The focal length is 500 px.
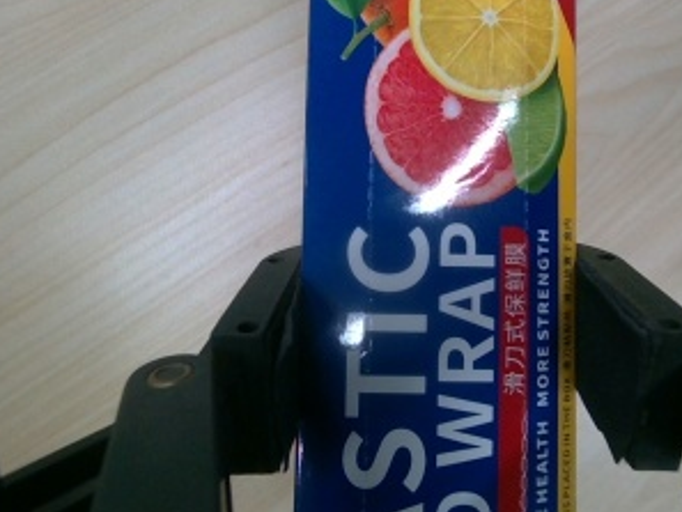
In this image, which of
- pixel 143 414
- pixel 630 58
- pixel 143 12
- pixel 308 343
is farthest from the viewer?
pixel 630 58

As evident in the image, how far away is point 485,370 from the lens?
0.285ft

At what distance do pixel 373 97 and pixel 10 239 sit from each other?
185 mm

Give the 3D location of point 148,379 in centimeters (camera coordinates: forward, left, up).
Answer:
(6.9, 2.5, -1.7)

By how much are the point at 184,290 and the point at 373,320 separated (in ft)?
0.483

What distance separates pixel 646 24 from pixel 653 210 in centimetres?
9.2

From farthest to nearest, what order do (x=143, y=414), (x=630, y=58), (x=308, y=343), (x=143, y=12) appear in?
(x=630, y=58)
(x=143, y=12)
(x=308, y=343)
(x=143, y=414)

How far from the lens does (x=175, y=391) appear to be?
6.6 centimetres

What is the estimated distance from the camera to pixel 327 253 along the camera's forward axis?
9.0 centimetres

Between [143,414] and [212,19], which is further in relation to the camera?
[212,19]

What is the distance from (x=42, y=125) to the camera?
210 mm

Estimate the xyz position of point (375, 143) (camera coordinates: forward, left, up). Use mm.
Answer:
(89, -6, 20)

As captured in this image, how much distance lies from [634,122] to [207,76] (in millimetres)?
202

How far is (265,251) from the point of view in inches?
8.64

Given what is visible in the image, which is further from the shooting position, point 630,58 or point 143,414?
point 630,58

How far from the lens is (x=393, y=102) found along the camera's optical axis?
0.291ft

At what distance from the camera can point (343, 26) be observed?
89mm

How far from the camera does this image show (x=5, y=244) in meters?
0.211

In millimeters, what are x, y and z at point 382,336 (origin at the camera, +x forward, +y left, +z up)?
(88, -7, -14)

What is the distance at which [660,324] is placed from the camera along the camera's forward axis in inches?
2.68

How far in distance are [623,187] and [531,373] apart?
18.9 cm

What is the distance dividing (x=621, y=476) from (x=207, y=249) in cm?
22.9
